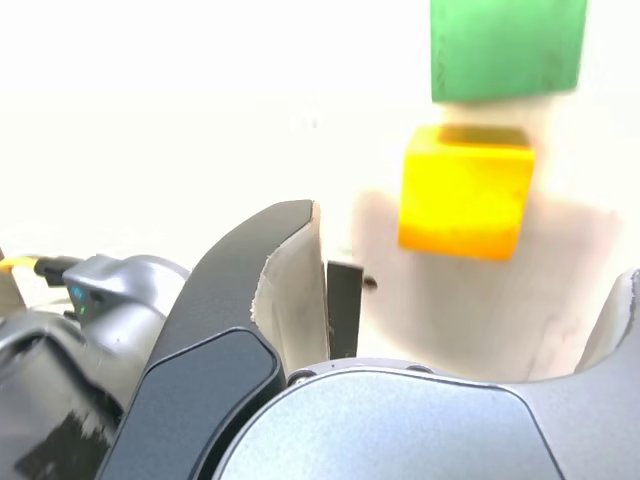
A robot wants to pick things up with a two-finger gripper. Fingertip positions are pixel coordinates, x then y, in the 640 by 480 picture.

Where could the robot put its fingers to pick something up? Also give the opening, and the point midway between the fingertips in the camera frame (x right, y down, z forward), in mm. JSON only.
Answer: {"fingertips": [[386, 170], [547, 185]], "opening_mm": 62, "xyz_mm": [59, -25, 158]}

